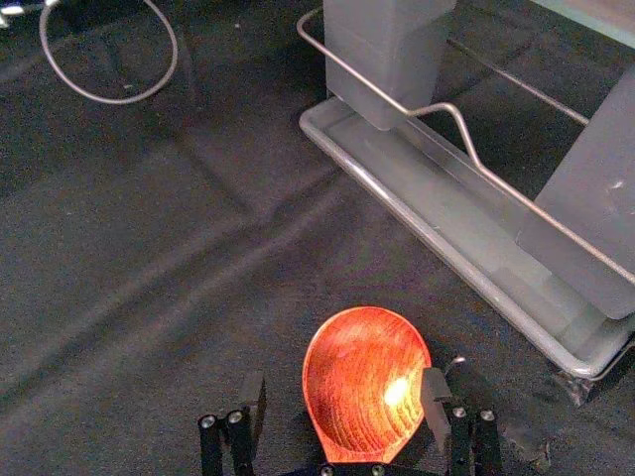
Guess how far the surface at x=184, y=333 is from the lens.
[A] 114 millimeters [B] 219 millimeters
[B] 219 millimeters

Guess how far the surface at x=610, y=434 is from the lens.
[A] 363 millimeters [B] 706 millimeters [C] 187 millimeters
[C] 187 millimeters

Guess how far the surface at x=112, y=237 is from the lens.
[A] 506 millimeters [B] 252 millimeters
[B] 252 millimeters

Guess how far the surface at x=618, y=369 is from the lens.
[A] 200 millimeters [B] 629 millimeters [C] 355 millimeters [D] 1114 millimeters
[A] 200 millimeters

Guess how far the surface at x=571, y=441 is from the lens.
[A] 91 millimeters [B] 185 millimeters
[B] 185 millimeters

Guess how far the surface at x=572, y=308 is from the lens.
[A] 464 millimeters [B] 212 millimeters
[B] 212 millimeters

